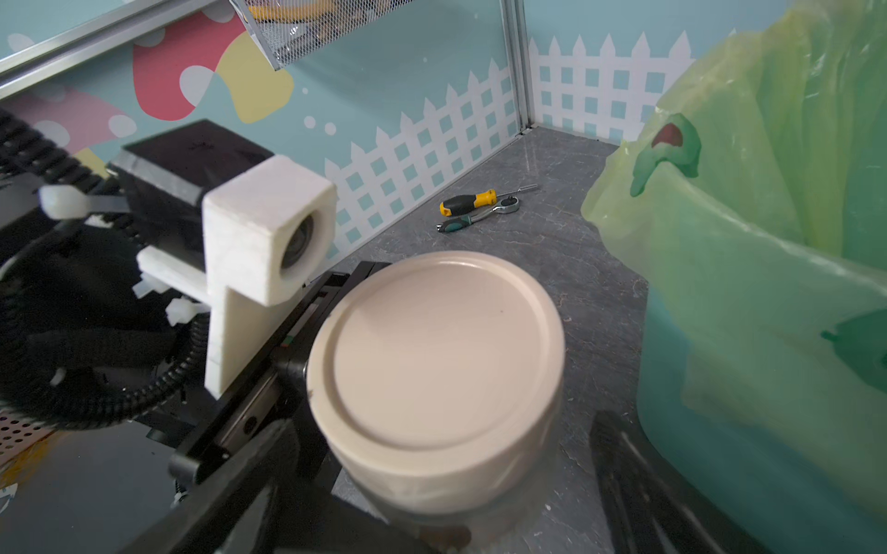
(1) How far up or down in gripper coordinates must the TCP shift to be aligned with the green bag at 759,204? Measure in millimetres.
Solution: 46 mm up.
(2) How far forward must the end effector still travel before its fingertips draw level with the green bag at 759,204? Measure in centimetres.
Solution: Roughly 9 cm.
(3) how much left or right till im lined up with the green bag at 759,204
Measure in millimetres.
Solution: 157 mm to the right.
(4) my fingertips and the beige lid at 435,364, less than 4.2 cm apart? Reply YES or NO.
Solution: YES.
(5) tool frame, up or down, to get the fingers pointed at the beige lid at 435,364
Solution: Up.
